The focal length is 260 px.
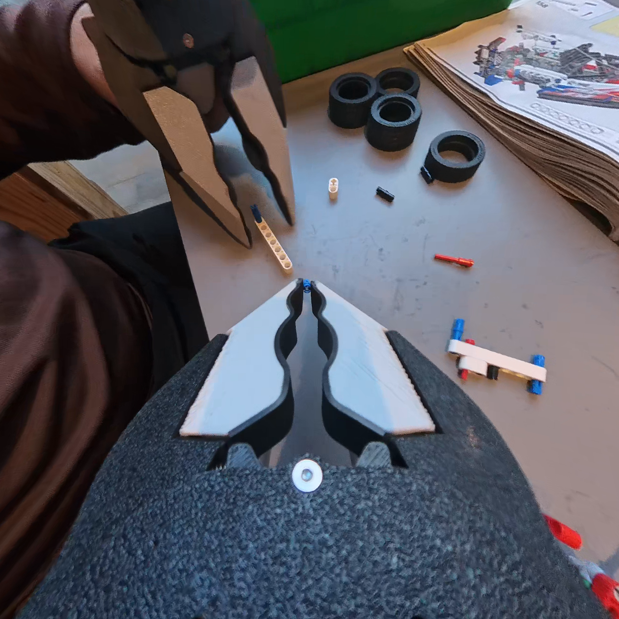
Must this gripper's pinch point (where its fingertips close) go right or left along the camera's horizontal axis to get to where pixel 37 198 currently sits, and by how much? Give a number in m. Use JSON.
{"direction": "left", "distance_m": 0.642}

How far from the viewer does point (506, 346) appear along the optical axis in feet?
0.55

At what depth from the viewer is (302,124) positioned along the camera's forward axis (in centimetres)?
25.3

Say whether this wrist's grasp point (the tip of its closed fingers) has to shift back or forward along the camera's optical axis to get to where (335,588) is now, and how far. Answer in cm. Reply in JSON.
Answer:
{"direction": "back", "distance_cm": 11.4}

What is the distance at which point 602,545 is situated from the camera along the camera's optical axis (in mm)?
132

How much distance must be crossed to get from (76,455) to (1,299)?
0.12 meters

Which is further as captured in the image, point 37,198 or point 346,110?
point 37,198

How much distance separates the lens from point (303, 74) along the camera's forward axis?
27.3 centimetres

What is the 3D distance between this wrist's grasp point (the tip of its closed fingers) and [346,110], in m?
0.18

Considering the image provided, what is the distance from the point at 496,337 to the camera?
17.1 centimetres

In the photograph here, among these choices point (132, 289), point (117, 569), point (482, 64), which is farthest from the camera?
point (132, 289)

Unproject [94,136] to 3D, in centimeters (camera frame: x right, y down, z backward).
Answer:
(-19.9, -16.0, -24.0)

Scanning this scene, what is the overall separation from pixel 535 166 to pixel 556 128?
2.7 cm

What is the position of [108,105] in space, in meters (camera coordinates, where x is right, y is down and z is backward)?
(-0.161, -0.164, -0.209)

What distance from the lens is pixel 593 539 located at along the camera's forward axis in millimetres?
133

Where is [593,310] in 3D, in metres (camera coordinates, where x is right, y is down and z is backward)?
(0.187, 0.001, -0.171)

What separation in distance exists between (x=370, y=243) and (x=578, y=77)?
0.23 meters

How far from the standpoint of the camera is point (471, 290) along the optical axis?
18.3cm

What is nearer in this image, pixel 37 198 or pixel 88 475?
pixel 88 475

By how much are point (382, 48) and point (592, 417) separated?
372 mm

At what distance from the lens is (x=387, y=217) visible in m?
0.21

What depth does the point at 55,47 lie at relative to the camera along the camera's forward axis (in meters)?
0.18

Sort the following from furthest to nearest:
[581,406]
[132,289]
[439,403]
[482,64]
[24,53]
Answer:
[132,289]
[482,64]
[24,53]
[581,406]
[439,403]

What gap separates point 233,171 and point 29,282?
186mm

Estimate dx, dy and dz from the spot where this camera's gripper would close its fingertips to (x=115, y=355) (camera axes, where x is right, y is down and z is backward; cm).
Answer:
(-17.4, 5.5, -8.1)

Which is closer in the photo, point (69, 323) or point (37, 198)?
point (69, 323)

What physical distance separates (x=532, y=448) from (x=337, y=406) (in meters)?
0.15
